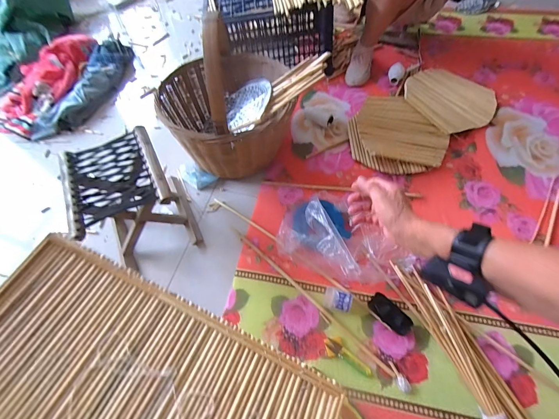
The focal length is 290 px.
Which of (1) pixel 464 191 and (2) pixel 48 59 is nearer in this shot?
(1) pixel 464 191

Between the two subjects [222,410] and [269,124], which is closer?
[222,410]

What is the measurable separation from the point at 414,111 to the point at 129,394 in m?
1.072

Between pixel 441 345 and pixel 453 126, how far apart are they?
696mm

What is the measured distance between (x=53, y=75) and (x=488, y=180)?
5.212 ft

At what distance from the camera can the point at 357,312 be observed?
28.42 inches

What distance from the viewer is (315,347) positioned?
69.4cm

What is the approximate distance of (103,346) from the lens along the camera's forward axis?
13.56 inches

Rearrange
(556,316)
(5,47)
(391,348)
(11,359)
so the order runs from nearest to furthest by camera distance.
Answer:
(556,316), (11,359), (391,348), (5,47)

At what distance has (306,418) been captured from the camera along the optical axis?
0.339 m

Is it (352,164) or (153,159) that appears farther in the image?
(352,164)

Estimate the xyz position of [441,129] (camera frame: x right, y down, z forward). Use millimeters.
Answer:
(541, -266, 972)

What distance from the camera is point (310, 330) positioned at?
71.5cm

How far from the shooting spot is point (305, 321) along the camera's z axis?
725 mm

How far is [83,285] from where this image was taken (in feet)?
1.224

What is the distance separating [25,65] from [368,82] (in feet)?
4.495

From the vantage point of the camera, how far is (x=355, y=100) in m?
1.084

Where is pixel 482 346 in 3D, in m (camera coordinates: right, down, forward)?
(0.474, 0.321, 0.679)

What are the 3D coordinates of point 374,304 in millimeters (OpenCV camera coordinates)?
(236, 235, 720)

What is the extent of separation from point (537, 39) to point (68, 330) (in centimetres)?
175.6

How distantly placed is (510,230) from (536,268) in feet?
2.129

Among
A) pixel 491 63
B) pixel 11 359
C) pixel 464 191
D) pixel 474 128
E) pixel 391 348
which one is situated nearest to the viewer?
pixel 11 359

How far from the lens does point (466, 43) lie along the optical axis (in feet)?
3.900
